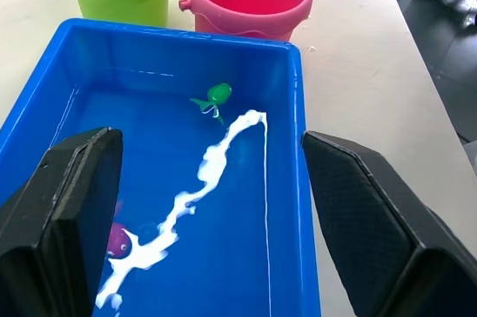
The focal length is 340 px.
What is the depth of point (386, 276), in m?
0.060
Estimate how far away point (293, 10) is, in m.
0.267
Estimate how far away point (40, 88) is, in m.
0.231
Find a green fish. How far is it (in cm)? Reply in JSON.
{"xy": [220, 92], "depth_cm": 28.7}
